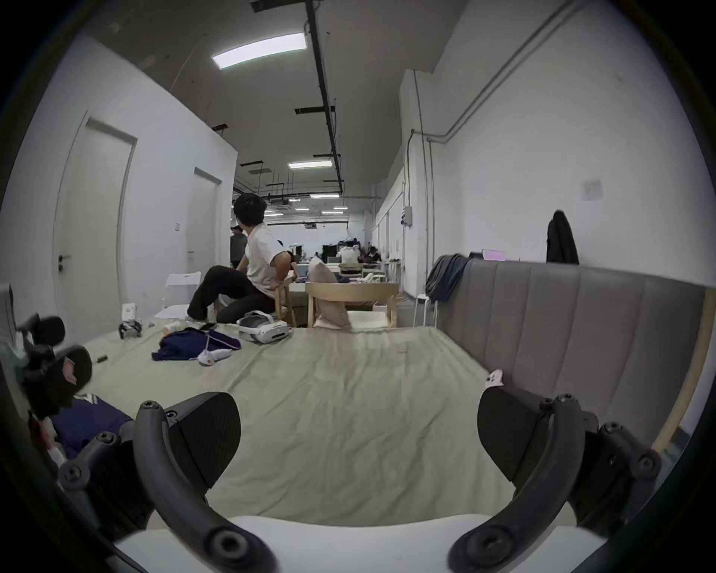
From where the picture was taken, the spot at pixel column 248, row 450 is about 31.0 cm away.
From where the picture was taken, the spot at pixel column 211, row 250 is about 309.0 cm away.
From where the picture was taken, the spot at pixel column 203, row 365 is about 59.8 cm away.
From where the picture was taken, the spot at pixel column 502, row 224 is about 211.8 cm away.
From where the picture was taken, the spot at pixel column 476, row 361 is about 68.5 cm away.
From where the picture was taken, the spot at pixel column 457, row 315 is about 85.8 cm away.
